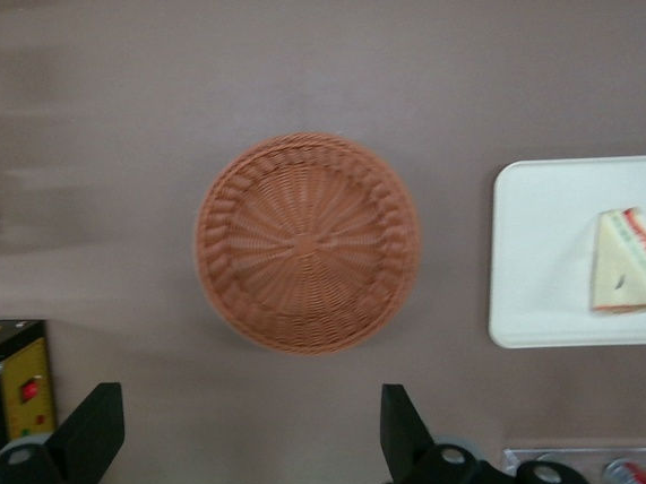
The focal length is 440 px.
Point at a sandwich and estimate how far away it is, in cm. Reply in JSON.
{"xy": [620, 275], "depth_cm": 61.4}
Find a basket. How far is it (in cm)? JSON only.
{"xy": [306, 240], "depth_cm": 61.1}
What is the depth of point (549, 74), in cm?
57.6
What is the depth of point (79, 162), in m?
0.614
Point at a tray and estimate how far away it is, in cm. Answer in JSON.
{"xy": [544, 257], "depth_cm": 61.3}
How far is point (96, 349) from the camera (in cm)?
66.0
